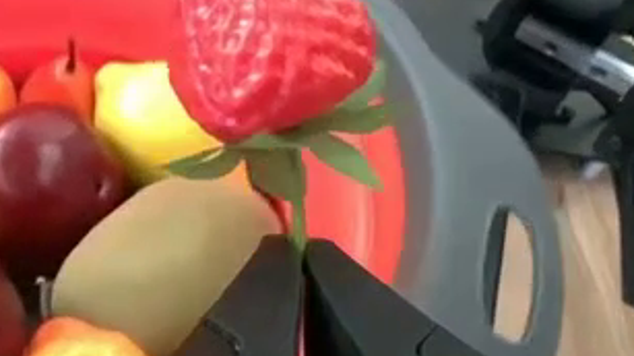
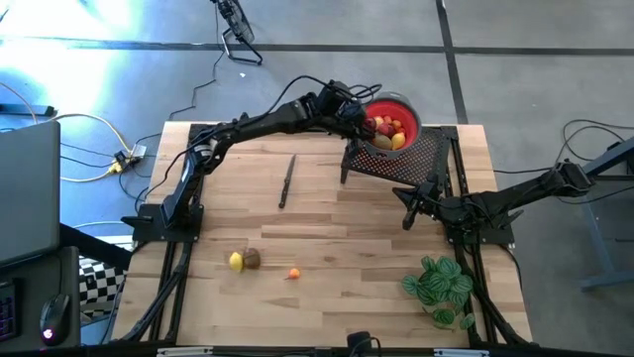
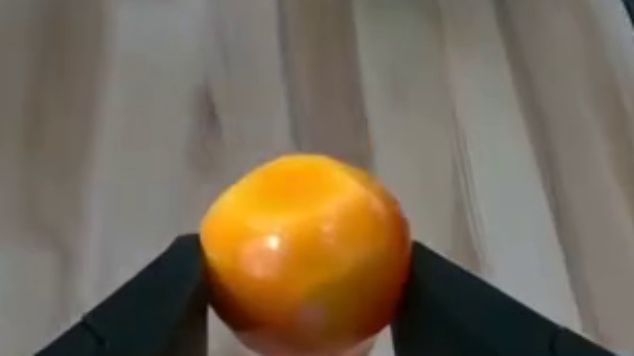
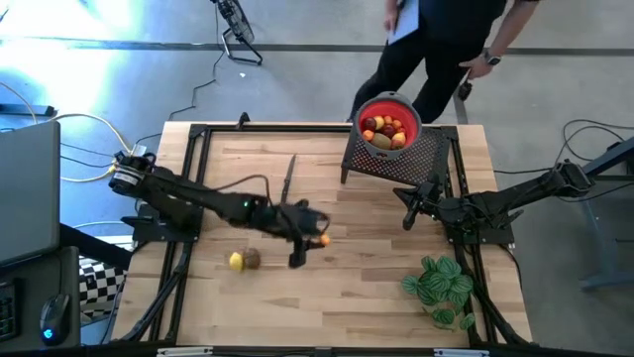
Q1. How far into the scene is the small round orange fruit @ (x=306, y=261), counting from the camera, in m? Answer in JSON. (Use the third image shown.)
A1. {"estimate_m": 0.089}

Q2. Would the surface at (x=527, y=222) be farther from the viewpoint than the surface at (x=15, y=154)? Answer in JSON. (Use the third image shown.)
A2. {"estimate": true}

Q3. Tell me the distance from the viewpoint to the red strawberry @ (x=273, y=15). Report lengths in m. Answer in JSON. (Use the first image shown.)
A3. {"estimate_m": 0.095}

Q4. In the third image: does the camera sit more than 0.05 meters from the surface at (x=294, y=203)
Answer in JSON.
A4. {"estimate": true}

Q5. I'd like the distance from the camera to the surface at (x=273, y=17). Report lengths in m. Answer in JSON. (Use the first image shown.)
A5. {"estimate_m": 0.095}

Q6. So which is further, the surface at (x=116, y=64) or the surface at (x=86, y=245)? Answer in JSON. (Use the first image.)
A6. {"estimate": "surface at (x=116, y=64)"}

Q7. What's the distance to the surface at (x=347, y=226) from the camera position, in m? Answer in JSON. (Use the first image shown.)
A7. {"estimate_m": 0.164}

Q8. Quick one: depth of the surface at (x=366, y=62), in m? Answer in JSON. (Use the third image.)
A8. {"estimate_m": 0.366}

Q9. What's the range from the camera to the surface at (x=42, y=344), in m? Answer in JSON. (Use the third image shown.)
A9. {"estimate_m": 0.245}

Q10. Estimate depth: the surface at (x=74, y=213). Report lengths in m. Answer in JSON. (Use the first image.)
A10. {"estimate_m": 0.168}

